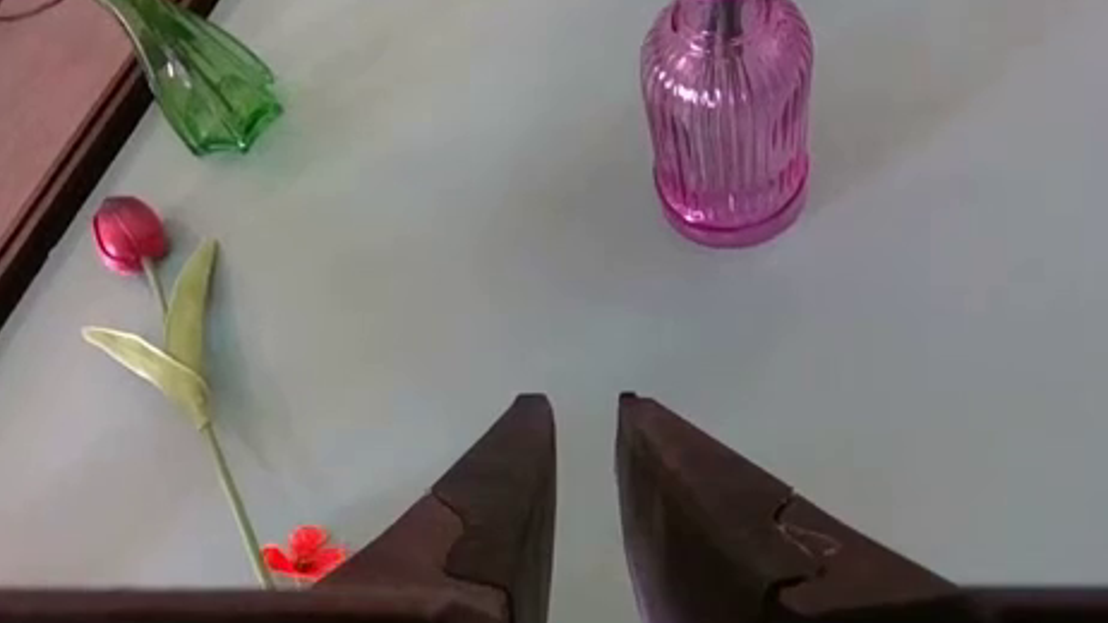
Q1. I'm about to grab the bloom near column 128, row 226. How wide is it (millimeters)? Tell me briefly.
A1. For the bloom near column 128, row 226, the width is 32 mm.

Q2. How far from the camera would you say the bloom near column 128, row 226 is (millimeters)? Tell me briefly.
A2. From the viewpoint of this photo, the bloom near column 128, row 226 is 399 mm away.

